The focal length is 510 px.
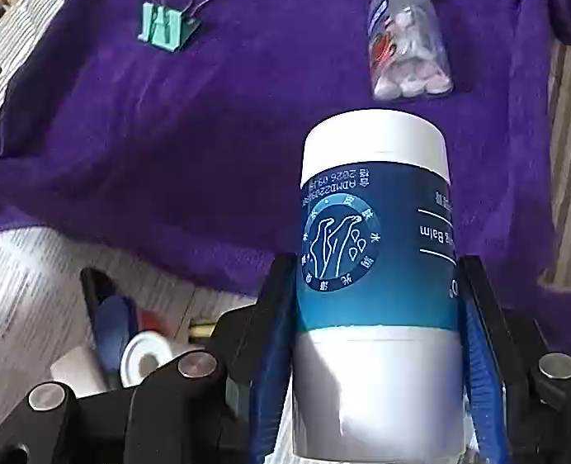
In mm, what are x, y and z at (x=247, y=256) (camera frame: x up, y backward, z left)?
(-10, -206, 15)

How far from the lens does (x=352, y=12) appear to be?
11.18 inches

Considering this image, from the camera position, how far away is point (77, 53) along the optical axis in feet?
1.121

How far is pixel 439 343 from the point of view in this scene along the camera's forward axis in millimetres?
91

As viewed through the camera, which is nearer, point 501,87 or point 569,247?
point 569,247

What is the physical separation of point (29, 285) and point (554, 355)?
0.296 meters

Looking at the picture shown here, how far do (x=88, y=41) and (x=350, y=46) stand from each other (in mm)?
206

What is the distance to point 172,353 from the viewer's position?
198mm

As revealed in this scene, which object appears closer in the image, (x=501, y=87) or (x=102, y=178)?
(x=501, y=87)

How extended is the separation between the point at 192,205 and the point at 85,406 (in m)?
0.190

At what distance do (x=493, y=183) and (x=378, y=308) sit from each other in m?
0.151

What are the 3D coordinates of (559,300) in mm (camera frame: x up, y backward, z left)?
(-27, -158, -94)

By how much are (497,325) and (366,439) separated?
0.104 ft

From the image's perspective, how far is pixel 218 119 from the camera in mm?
282

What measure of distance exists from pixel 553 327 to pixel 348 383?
0.107 meters

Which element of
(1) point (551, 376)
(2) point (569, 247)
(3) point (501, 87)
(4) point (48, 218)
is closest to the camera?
(1) point (551, 376)

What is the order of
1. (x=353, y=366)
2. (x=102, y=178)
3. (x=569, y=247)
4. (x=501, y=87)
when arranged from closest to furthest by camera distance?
(x=353, y=366), (x=569, y=247), (x=501, y=87), (x=102, y=178)

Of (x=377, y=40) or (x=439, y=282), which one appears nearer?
(x=439, y=282)

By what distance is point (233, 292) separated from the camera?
0.787ft

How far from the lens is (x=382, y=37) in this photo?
234 millimetres

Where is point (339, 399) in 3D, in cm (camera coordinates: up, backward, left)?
(-3.2, -9.1, -0.9)

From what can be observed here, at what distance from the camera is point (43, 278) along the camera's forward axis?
11.27 inches

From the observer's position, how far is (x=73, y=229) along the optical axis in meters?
0.262
